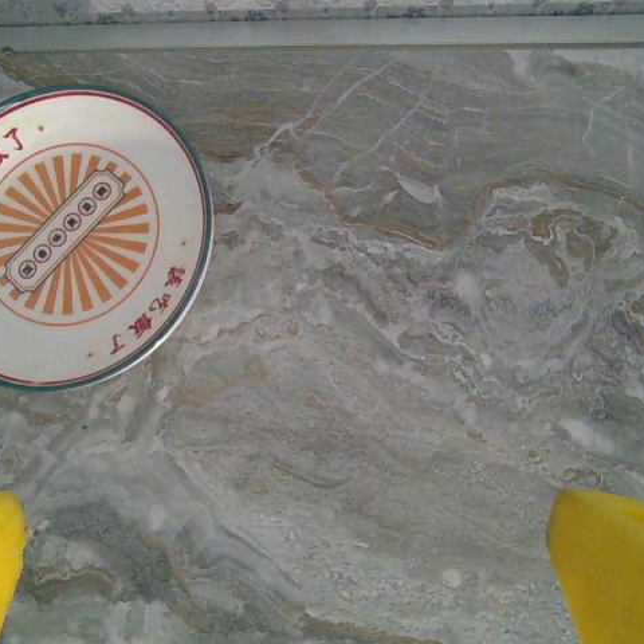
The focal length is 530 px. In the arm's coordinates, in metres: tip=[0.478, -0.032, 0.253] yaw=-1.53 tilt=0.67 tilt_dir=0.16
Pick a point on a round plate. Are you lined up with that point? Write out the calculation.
Round plate: at (61, 247)
Going straight down, the gripper lands at: (319, 463)
Error right in the picture ≈ -0.168 m
Error up in the picture ≈ 0.136 m
Picture right, in the arm's axes = (cos(yaw), sin(yaw)) = (cos(-1.53), sin(-1.53)) = (0.041, -0.999)
Picture up, in the arm's axes = (-sin(yaw), cos(yaw)) = (0.999, 0.041)
Move = error right × picture right + error up × picture up = -0.168 × (0.041, -0.999) + 0.136 × (0.999, 0.041) = (0.129, 0.173) m
Goal = tip + move = (0.478, -0.032) + (0.129, 0.173) = (0.607, 0.141) m
Length of the move = √(0.129² + 0.173²) = 0.216 m
Lined up (within 0.02 m)? 0.216 ≥ 0.02, so no
